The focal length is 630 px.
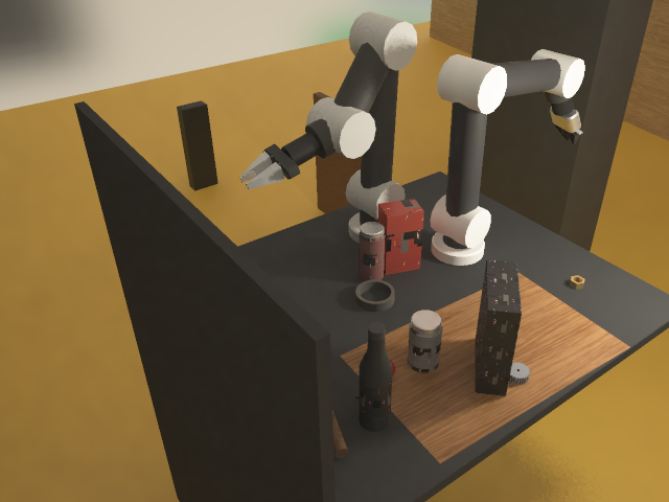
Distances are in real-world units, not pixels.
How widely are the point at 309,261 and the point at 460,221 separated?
0.40 metres

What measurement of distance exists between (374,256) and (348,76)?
419 millimetres

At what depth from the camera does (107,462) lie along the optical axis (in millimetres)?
2164

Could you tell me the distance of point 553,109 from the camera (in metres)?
1.76

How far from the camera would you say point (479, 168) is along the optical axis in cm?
149.0

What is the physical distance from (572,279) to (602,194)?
1.03 metres

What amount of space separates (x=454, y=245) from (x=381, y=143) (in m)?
0.32

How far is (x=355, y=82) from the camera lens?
1406 millimetres

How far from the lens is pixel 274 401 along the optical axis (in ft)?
2.93

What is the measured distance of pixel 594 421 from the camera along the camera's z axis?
2.25m

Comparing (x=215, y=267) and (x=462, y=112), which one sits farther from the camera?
(x=462, y=112)

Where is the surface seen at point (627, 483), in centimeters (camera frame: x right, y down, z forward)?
(96.1, 76.2, 203.6)

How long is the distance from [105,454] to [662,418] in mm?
1977

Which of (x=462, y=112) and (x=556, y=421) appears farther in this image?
(x=556, y=421)

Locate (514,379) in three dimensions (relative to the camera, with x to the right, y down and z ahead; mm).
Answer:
(364, 258, 1262)

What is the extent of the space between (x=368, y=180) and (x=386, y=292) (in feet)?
0.98

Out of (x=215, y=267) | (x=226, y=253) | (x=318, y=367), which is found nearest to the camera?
(x=318, y=367)

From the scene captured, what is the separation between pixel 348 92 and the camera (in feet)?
4.61

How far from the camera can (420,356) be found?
4.156 feet

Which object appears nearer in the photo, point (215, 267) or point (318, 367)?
point (318, 367)

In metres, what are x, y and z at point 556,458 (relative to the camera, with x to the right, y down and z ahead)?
(0.756, 0.707, 2.125)

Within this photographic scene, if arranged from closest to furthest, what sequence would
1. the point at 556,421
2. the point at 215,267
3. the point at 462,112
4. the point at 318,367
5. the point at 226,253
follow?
1. the point at 318,367
2. the point at 226,253
3. the point at 215,267
4. the point at 462,112
5. the point at 556,421

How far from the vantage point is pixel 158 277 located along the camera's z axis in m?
1.22
